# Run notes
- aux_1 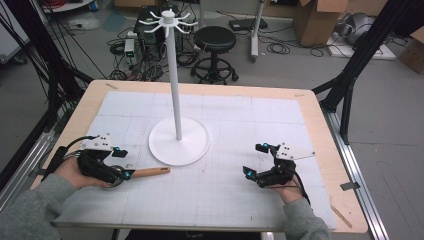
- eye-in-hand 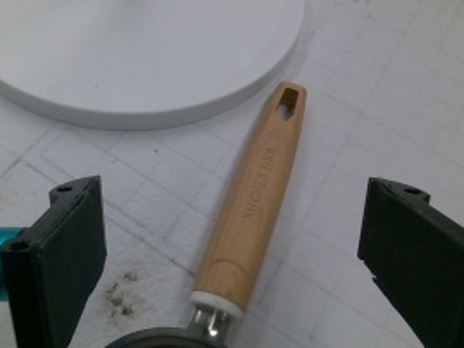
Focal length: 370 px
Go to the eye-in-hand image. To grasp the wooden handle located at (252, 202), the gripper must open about 22 mm.
